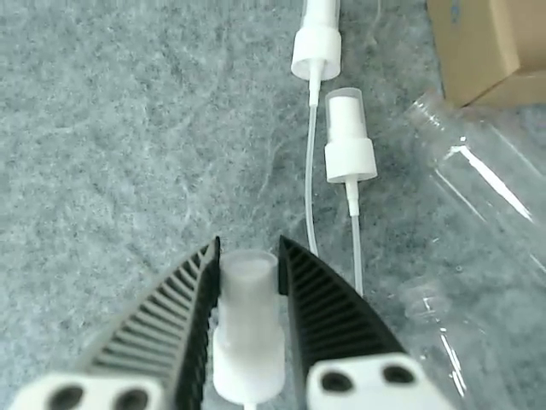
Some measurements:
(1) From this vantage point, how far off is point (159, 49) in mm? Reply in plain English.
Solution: About 188 mm from the camera.
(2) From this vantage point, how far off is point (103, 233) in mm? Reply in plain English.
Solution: About 188 mm from the camera.
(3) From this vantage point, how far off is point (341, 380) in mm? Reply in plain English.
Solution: About 78 mm from the camera.
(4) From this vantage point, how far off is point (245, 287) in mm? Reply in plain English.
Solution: About 122 mm from the camera.
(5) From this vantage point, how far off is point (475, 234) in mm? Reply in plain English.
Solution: About 173 mm from the camera.
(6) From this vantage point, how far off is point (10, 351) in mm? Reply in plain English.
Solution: About 190 mm from the camera.
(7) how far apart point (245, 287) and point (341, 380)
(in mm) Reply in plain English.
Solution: Close to 51 mm.
